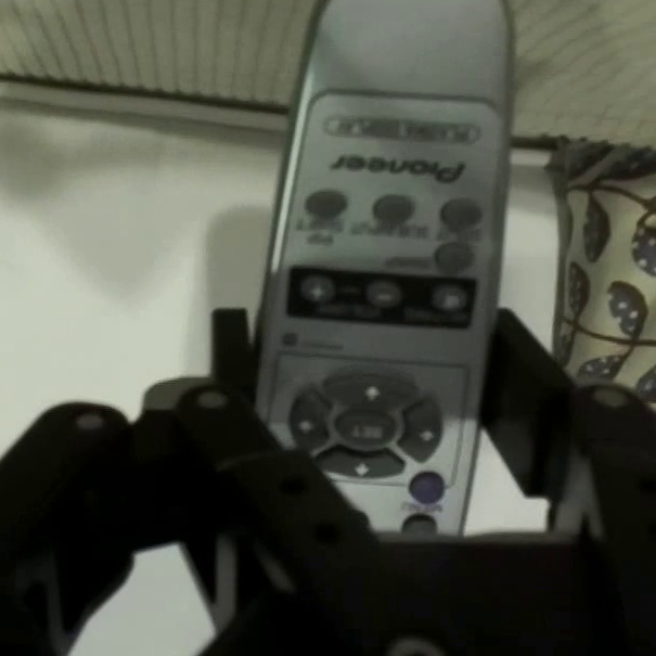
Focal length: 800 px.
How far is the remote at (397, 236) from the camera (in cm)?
15.1
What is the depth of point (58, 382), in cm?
27.0
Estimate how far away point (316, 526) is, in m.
0.089
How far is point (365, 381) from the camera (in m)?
0.152
